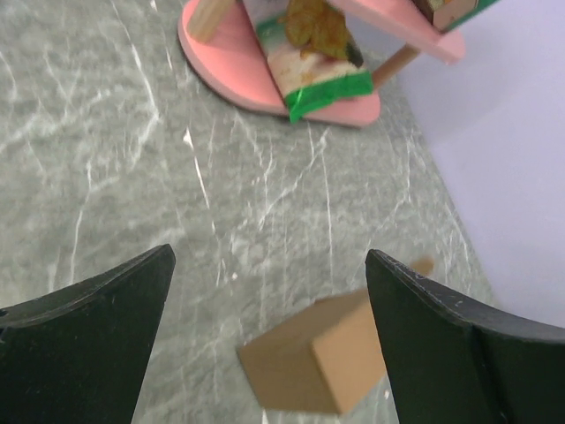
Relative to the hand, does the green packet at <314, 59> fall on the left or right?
right
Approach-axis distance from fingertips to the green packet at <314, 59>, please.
35.6 centimetres
